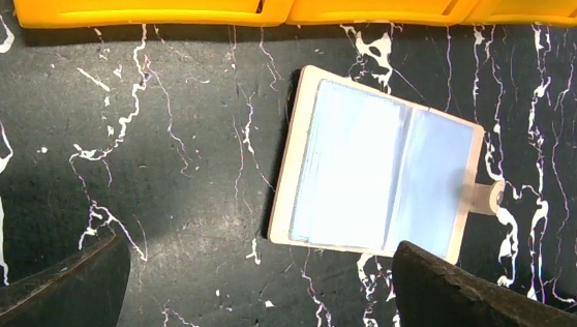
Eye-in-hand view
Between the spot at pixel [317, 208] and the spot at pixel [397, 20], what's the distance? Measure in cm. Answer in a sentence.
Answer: The 3D distance between the spot at pixel [317, 208] and the spot at pixel [397, 20] comes to 12 centimeters.
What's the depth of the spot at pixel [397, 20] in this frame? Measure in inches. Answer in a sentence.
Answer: The camera is separated from the spot at pixel [397, 20] by 10 inches.
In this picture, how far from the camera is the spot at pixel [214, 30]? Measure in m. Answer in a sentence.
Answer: From where the picture was taken, the spot at pixel [214, 30] is about 0.24 meters away.
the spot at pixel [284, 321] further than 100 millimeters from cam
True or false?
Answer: true
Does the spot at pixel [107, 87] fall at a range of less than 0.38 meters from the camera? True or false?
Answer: true
